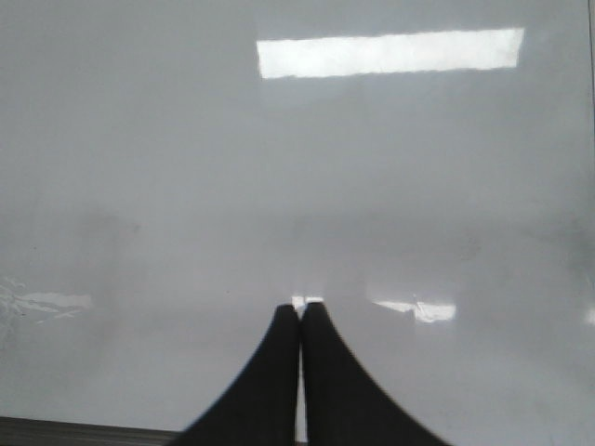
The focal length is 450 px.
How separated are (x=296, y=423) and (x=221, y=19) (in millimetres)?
321

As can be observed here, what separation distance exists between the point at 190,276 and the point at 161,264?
22mm

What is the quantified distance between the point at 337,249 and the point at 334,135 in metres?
0.079

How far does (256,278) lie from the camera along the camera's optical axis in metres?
0.310

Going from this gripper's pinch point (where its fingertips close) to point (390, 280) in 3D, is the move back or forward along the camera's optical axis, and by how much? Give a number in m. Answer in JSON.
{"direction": "forward", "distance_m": 0.185}

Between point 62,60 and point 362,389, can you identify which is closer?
point 362,389

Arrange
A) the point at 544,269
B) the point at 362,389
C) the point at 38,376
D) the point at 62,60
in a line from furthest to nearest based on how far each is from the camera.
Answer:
the point at 62,60, the point at 38,376, the point at 544,269, the point at 362,389

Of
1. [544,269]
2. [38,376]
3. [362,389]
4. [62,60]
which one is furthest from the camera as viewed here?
[62,60]

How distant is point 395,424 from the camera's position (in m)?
0.066

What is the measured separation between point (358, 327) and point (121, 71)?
0.817 feet

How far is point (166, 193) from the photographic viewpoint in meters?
0.323

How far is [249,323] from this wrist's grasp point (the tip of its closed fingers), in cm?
19.8

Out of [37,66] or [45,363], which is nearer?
[45,363]

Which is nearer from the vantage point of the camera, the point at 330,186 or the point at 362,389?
the point at 362,389

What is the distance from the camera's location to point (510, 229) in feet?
0.979

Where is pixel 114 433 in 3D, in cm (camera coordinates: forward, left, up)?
(30.6, 12.4, -14.6)

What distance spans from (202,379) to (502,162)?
0.247m

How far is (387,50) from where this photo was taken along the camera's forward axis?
319mm

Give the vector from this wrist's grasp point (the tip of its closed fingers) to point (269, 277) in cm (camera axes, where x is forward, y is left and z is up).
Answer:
(19.2, 2.3, -1.2)

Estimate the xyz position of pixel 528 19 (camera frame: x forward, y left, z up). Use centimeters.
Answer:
(31.1, -15.4, 13.2)

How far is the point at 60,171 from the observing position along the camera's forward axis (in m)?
0.332

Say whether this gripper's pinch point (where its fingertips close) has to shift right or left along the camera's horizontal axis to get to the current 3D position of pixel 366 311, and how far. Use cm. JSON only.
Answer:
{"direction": "right", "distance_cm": 4.3}

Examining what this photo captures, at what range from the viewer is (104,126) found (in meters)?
0.332

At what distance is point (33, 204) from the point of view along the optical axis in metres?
0.331

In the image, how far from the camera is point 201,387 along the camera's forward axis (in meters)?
0.305

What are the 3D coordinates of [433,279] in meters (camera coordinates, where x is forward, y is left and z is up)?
(0.299, -0.087, -0.043)
